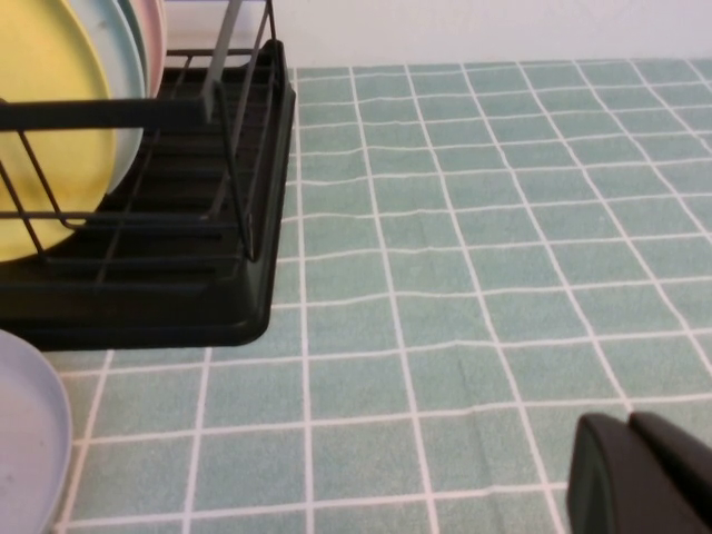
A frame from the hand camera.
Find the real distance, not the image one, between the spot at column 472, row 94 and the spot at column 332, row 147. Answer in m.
0.137 m

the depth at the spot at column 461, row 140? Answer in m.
0.497 m

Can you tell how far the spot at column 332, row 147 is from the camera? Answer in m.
0.492 m

